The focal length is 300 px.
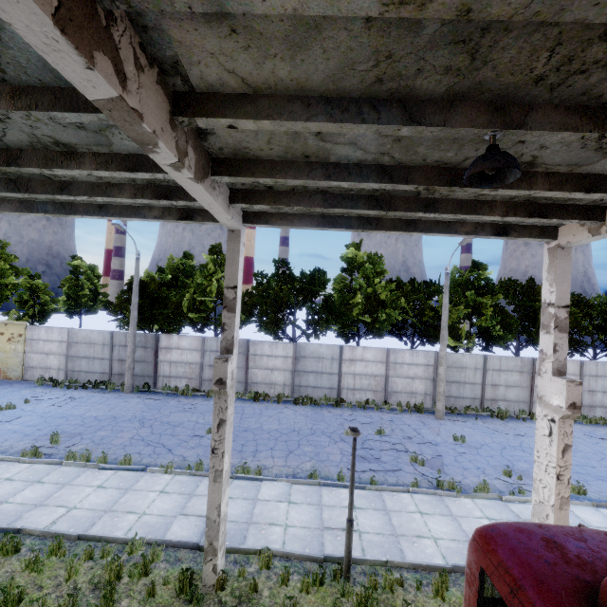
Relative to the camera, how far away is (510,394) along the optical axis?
63.2ft

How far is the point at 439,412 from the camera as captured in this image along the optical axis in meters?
17.5

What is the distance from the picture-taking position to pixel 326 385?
19.7 meters

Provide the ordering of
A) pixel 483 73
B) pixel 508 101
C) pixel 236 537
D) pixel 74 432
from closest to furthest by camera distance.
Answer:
pixel 483 73, pixel 508 101, pixel 236 537, pixel 74 432

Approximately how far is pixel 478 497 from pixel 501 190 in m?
10.3

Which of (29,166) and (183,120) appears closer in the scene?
(183,120)

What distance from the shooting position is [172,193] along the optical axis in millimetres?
5602

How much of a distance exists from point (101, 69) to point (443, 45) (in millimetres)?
2773

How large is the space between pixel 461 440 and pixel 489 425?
407cm

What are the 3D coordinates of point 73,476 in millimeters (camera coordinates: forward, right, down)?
(10000, -7578, 5703)

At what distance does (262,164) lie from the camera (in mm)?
4551

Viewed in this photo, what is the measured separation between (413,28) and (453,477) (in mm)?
13323

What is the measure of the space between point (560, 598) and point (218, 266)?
23.1 m

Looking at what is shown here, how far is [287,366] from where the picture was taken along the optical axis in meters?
19.7

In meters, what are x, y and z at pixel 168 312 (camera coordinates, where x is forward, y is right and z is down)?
(22.03, -9.81, 0.65)

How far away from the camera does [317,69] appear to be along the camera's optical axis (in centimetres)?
294

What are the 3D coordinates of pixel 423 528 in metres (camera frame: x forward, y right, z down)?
(8.53, 3.37, 6.33)

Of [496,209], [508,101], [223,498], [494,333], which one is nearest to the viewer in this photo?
[508,101]

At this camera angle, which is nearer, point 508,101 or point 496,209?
point 508,101

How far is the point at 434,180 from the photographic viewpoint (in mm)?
4465

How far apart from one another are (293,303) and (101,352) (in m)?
13.6

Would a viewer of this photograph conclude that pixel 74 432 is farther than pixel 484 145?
Yes

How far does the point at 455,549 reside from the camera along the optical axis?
7836mm
